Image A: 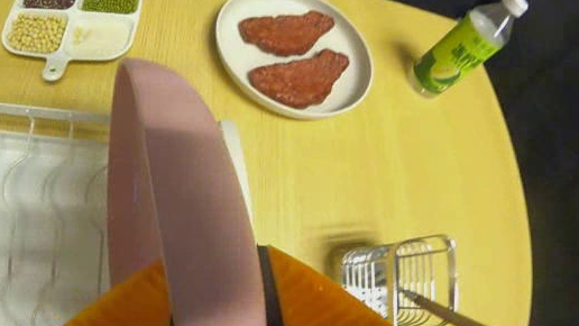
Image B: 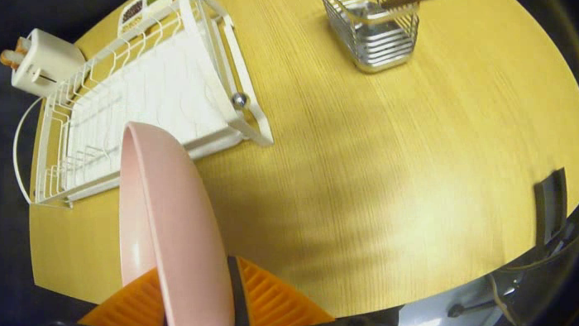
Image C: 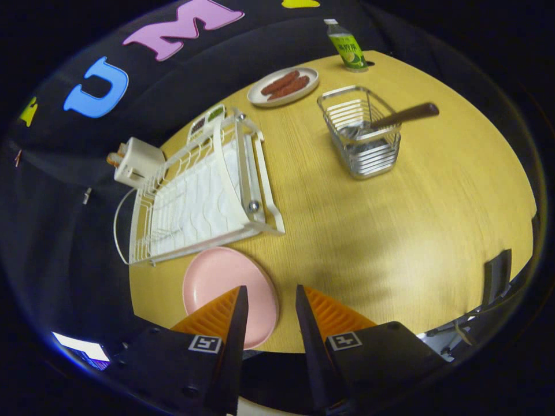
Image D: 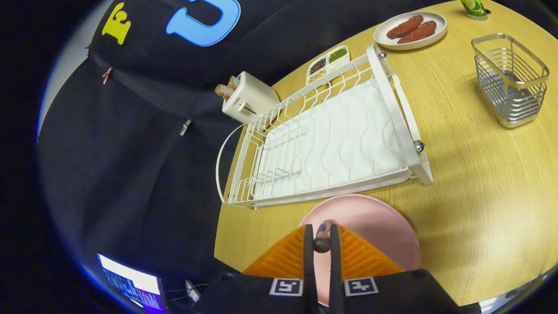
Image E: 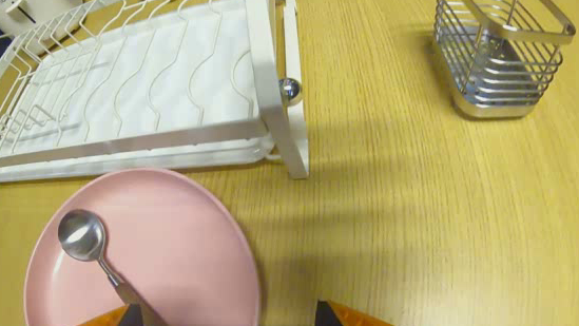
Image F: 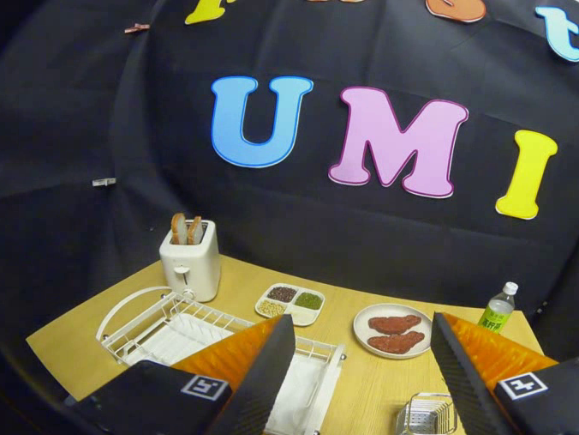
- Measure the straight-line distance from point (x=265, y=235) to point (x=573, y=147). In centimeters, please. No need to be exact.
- ~103 cm.
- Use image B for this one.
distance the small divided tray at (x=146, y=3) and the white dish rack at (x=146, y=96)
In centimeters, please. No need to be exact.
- ~29 cm.
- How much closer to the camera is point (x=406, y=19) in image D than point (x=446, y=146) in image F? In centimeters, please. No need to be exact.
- 33 cm.
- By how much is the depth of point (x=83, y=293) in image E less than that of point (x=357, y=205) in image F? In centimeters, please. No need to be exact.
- 54 cm.
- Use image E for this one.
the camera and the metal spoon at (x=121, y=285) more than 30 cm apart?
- Nope.
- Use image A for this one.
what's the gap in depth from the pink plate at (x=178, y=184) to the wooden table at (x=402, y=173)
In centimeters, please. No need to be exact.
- ~31 cm.
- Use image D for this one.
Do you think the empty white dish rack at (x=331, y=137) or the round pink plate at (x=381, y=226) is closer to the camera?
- The round pink plate.
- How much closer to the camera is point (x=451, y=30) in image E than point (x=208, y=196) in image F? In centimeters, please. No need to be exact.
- 66 cm.
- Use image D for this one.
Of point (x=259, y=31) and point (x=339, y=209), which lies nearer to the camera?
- Point (x=339, y=209).
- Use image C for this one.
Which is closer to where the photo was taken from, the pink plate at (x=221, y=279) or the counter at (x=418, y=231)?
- The counter.
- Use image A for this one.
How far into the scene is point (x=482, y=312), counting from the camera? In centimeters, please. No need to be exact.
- ~39 cm.
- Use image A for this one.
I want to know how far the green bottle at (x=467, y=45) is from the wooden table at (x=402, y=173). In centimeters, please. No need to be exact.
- ~19 cm.
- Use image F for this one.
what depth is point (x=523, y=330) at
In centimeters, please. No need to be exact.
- ~46 cm.
